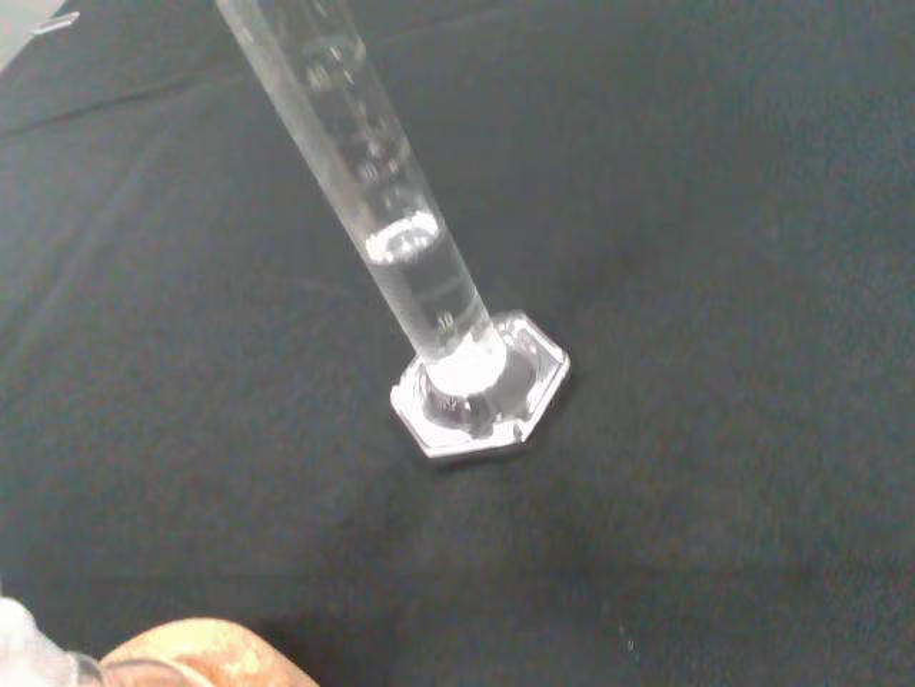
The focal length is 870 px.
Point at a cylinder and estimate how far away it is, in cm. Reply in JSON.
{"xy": [303, 46], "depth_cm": 20.7}
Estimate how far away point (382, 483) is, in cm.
28.3
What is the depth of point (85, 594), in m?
0.296
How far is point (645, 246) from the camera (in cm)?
31.6
